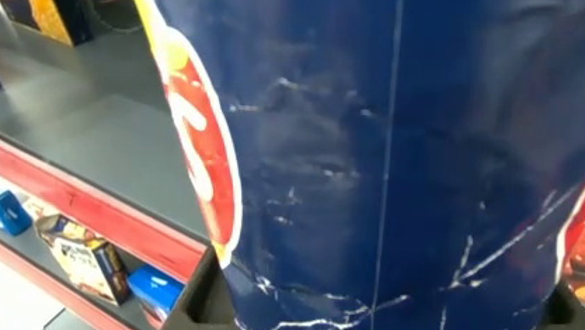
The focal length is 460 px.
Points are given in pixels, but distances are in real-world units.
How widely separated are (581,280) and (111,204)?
1.302ft

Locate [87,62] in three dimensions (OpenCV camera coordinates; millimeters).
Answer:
(-268, -134, 646)

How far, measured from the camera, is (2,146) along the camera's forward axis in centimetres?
52.9

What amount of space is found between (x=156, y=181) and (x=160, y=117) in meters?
0.106

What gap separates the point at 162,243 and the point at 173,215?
0.026m

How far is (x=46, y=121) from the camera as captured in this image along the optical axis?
1.809 feet

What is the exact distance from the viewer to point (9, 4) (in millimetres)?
695

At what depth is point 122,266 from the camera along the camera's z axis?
0.781 m

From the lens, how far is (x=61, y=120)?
0.548 m

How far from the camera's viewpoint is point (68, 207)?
482 mm

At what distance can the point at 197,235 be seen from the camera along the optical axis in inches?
15.65

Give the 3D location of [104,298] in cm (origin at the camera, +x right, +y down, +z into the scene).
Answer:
(-32.9, 23.7, 82.8)

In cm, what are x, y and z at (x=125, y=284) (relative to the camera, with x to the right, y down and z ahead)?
(-28.4, 20.6, 80.5)

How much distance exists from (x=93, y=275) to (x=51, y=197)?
346 millimetres

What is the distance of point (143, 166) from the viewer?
1.546ft

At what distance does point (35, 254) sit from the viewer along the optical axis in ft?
3.083
